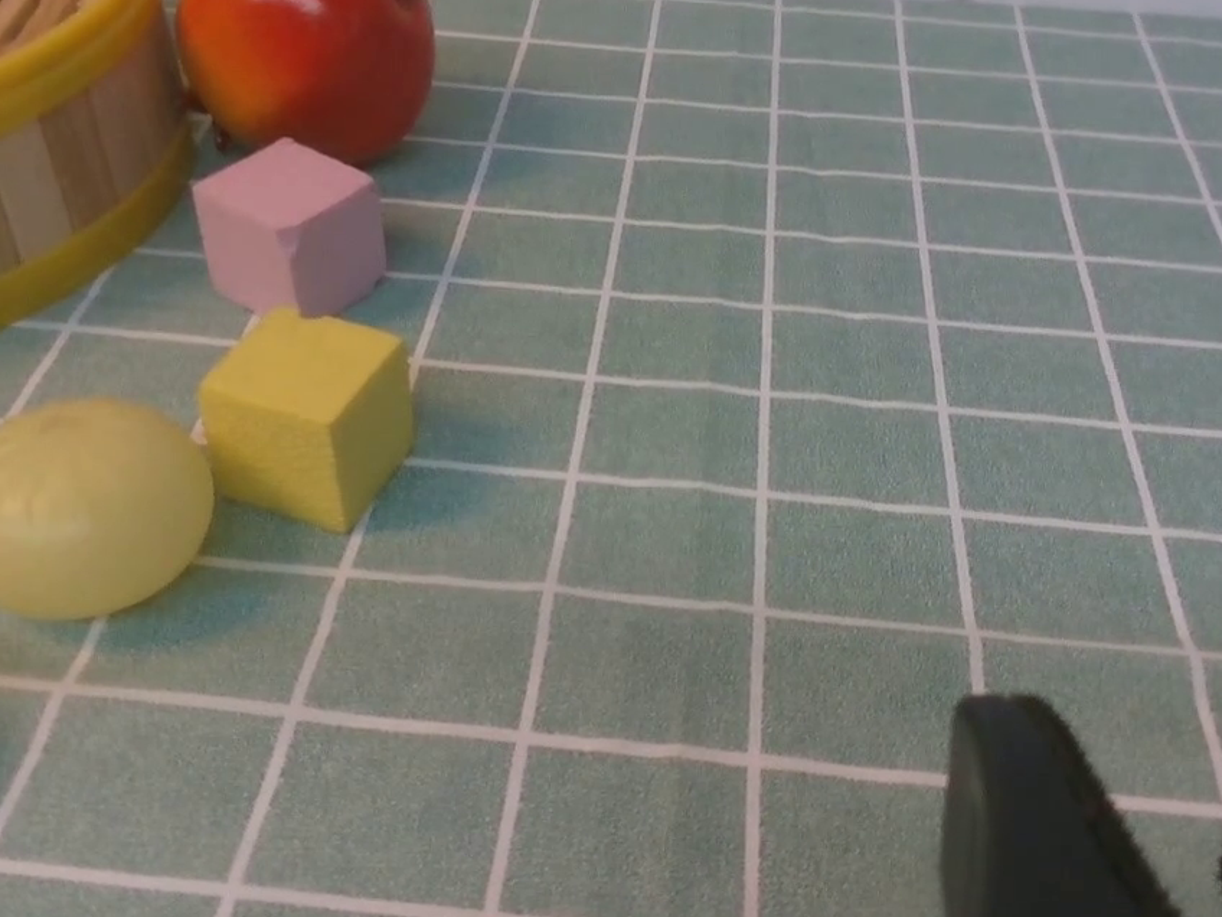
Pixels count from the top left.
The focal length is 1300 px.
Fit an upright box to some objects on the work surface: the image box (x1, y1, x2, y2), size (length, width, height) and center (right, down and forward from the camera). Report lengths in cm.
1. yellow cube: [199, 309, 415, 532]; [3.6, 3.5, 3.5]; [-7.0, -0.7, 31.0] cm

